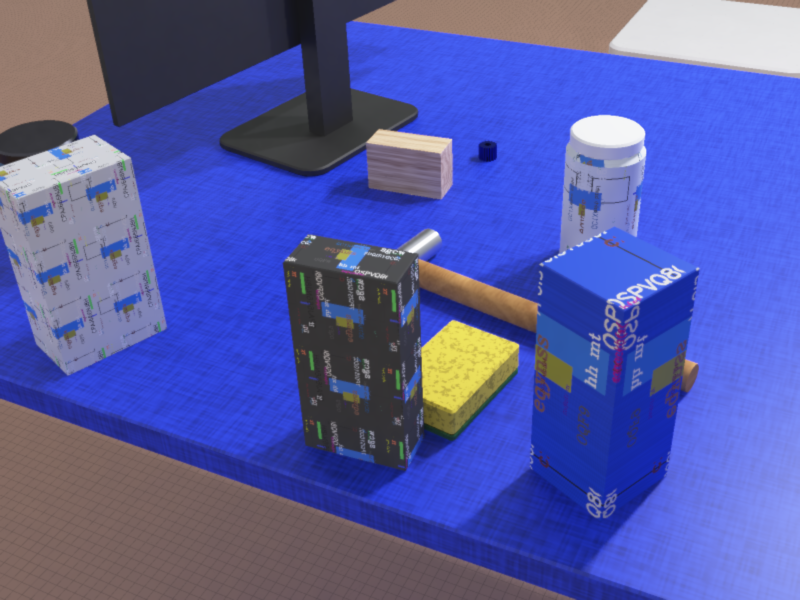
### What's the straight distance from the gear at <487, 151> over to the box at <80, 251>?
I get 516 millimetres.

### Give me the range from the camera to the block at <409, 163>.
Approximately 1077 millimetres.

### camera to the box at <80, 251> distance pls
About 810 millimetres.

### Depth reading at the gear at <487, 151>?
Around 1150 millimetres.

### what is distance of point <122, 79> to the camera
Point <122, 79> sits about 970 millimetres away.

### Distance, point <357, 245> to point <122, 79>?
415 millimetres or so.

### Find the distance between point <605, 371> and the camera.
Point <605, 371> sits about 625 millimetres away.

